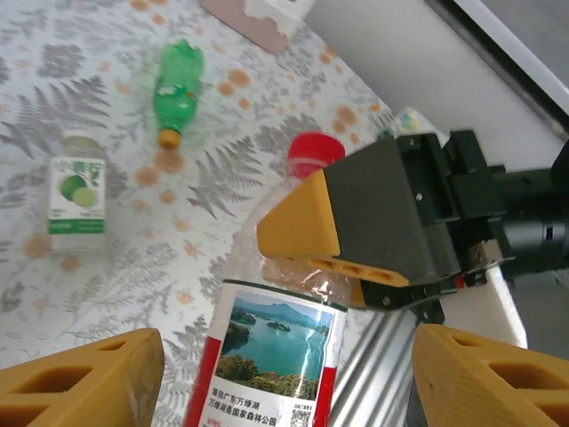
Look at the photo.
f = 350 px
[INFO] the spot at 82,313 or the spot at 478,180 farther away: the spot at 82,313
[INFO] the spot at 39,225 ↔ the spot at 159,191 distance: 0.140 m
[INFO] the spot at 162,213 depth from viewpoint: 0.456 m
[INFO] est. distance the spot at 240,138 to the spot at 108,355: 0.506 m
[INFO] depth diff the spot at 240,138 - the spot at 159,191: 0.090 m
